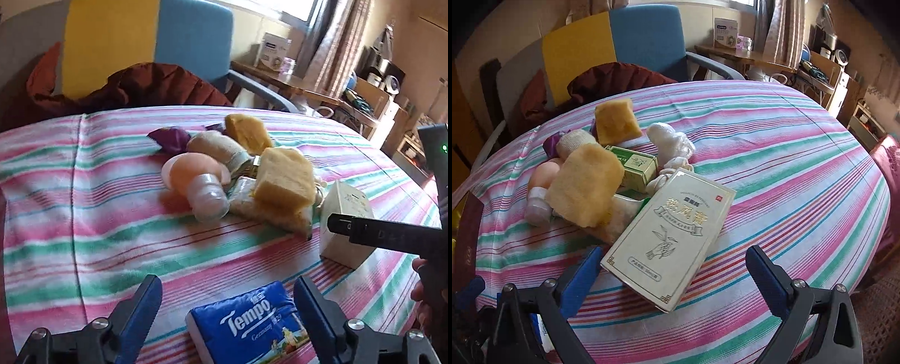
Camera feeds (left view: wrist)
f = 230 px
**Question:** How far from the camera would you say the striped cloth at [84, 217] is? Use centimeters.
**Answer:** 19.3

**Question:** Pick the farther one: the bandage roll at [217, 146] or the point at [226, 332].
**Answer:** bandage roll at [217, 146]

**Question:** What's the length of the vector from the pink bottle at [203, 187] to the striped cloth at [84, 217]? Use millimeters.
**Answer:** 123

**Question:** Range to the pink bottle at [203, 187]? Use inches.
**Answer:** 8.5

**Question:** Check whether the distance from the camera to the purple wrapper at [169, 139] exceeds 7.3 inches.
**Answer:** Yes

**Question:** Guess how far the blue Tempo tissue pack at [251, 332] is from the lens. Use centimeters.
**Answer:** 10.9

